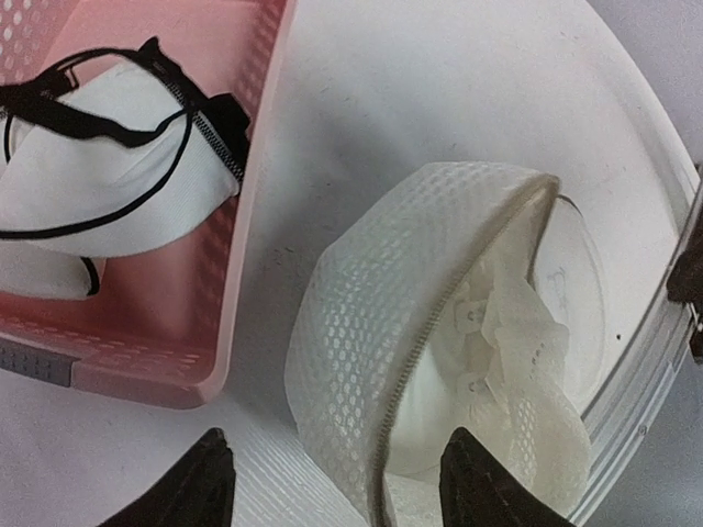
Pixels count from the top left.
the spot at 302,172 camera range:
239 millimeters
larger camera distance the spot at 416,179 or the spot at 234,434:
The spot at 234,434
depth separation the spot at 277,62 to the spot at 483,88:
131 millimeters
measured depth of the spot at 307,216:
234 millimeters
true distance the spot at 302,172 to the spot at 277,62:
88 millimeters
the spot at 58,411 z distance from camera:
176 millimeters
